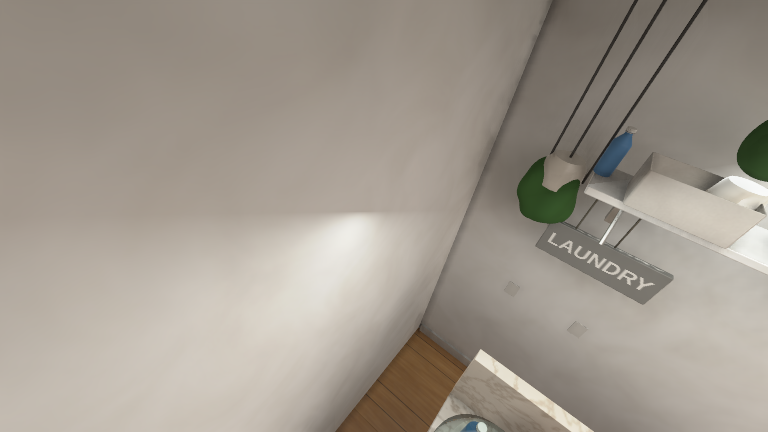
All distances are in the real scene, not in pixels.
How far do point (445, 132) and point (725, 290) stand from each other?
1364mm

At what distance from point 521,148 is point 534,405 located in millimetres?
1116

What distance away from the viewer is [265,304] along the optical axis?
0.699 metres

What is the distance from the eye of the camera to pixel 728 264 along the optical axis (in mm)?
1255

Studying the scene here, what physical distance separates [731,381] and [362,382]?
1.844m

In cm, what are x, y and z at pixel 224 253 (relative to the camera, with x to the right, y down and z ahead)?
(-26.6, 6.3, 52.6)

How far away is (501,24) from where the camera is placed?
0.955 m

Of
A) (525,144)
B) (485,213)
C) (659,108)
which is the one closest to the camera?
(659,108)

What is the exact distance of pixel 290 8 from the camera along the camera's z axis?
40.6cm

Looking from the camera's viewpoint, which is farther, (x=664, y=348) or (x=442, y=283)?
(x=442, y=283)

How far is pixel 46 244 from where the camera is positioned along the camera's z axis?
32.5 cm

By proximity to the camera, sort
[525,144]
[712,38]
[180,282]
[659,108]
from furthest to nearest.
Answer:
[525,144] > [659,108] > [712,38] > [180,282]

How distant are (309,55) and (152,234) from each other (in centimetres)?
32.8

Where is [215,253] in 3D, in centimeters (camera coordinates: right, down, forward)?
(-27.3, 6.1, 51.1)

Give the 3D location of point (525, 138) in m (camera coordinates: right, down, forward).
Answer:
(0.680, -0.372, 1.516)

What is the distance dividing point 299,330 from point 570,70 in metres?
1.415

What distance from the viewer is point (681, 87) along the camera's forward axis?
111.3 cm

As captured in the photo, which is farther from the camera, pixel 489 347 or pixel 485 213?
pixel 489 347

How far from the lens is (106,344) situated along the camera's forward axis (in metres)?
0.437

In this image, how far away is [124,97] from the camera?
1.035 ft

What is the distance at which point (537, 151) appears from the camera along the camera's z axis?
1509 millimetres

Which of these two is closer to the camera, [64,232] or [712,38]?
[64,232]

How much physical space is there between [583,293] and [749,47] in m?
1.178
